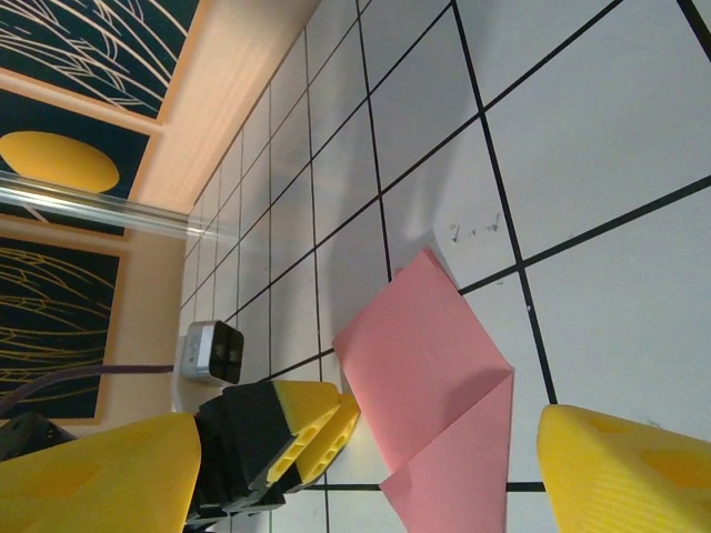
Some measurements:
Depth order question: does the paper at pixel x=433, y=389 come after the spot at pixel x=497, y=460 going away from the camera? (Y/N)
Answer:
Y
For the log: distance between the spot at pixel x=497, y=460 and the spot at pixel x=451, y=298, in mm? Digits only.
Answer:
88
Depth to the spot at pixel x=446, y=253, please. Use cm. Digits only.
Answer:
26.4
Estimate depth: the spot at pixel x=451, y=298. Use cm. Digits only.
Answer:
25.3
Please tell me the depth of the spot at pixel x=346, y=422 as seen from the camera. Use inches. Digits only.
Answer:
11.8
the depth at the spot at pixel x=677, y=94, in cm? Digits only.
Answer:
17.2
